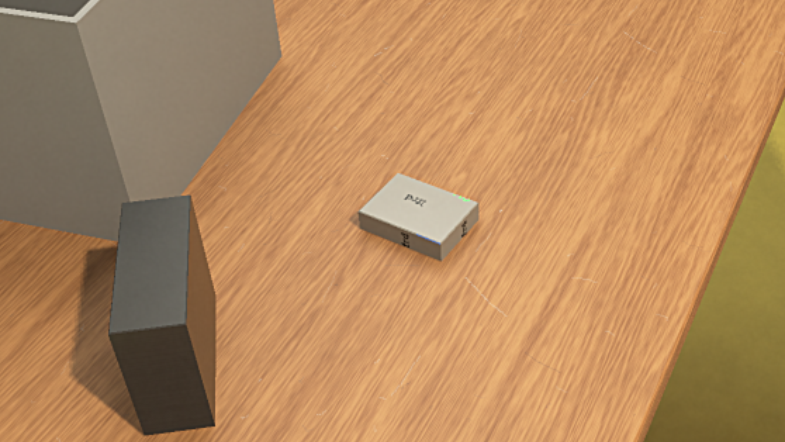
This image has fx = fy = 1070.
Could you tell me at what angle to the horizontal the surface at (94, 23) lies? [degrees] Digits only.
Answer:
90
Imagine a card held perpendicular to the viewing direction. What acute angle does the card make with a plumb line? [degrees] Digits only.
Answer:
41
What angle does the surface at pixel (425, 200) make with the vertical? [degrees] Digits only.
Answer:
90
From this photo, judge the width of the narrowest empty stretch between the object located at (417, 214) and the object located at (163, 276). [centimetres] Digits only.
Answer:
12
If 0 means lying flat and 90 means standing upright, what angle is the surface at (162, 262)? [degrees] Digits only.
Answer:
0
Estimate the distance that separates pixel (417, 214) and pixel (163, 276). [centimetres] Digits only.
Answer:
22
